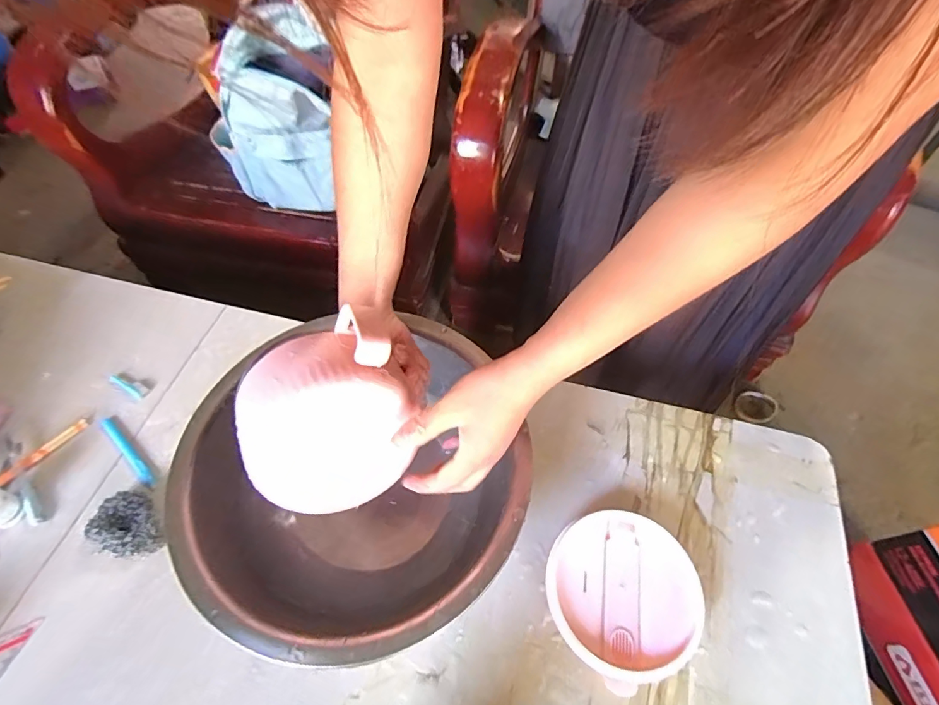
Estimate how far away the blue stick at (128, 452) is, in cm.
54.1
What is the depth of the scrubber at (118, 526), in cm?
48.4
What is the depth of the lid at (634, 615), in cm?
45.5
